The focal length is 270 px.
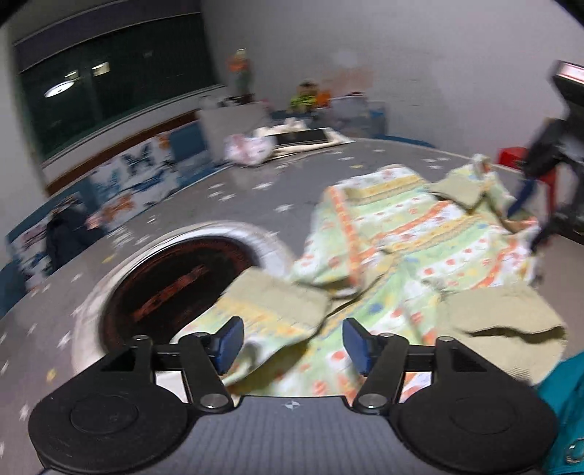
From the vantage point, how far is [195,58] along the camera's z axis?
87.79 inches

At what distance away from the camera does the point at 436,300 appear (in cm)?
21.0

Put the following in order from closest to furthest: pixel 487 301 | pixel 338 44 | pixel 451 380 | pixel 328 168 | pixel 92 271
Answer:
pixel 451 380 < pixel 487 301 < pixel 92 271 < pixel 328 168 < pixel 338 44

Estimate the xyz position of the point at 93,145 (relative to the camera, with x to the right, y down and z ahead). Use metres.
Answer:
(-1.760, -0.978, 1.758)

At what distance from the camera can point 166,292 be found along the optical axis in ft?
1.036

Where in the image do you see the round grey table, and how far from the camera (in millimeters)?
(255, 182), 539 millimeters

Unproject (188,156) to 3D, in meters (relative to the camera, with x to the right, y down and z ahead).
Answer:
(-0.783, -0.748, 1.826)

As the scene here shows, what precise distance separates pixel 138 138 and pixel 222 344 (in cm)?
231.0

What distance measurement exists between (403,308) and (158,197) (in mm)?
1747

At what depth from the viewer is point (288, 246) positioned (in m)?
0.337

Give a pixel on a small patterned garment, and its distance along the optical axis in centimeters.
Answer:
[408, 249], 26.9 centimeters

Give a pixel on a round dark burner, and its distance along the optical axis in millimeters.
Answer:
[182, 285], 323 millimeters

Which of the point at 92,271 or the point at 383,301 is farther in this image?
the point at 92,271

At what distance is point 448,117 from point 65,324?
1915mm

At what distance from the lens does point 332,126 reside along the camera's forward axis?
5.469 ft

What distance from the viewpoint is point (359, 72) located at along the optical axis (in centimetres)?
153.9

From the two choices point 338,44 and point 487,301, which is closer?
point 487,301

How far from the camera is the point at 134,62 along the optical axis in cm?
181.9

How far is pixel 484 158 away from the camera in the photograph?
0.302 meters

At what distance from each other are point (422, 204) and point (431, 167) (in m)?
0.170
